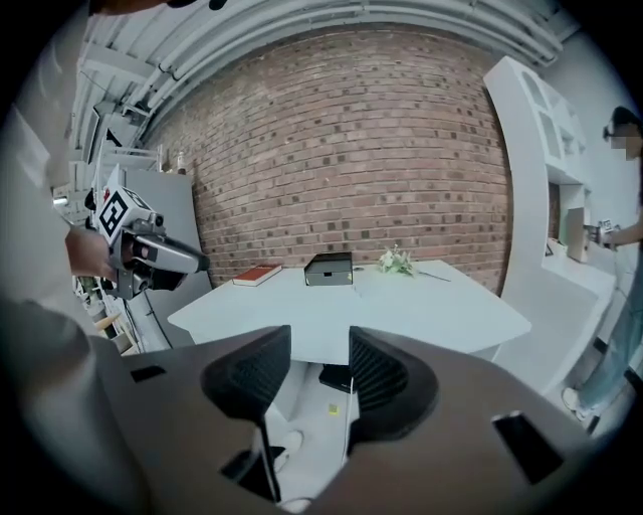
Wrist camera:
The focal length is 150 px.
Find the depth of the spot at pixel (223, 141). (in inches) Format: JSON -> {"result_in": 31.5}
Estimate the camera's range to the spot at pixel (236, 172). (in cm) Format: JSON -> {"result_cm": 84.1}
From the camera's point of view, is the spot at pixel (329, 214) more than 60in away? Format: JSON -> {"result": false}
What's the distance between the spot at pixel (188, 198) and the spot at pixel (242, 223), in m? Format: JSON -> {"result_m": 0.494}
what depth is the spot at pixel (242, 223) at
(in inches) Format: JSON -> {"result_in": 36.3}
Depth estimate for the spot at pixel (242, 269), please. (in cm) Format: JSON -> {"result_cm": 101.1}
